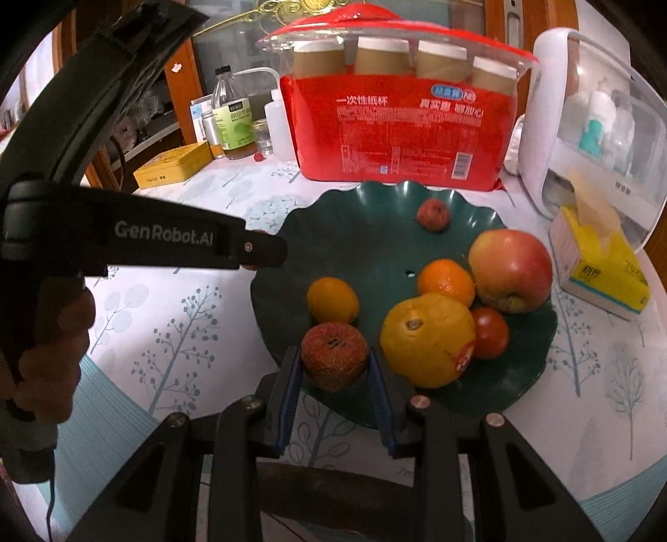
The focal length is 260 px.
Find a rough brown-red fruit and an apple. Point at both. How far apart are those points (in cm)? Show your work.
Rough brown-red fruit: at (334, 350), depth: about 10.6 cm
Apple: at (510, 264), depth: about 13.3 cm
Offset in the image plane: about 11.9 cm
Depth offset = 13.3 - 10.6 = 2.7 cm
Total distance = sqrt(offset in the image plane^2 + depth offset^2) = sqrt(11.9^2 + 2.7^2) = 12.2 cm
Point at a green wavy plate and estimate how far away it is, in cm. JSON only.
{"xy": [362, 236], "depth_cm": 23.4}
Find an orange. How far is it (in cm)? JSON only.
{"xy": [445, 277], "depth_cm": 14.5}
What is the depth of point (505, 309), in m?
0.15
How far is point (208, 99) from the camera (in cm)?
41.0
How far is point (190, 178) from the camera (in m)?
0.41
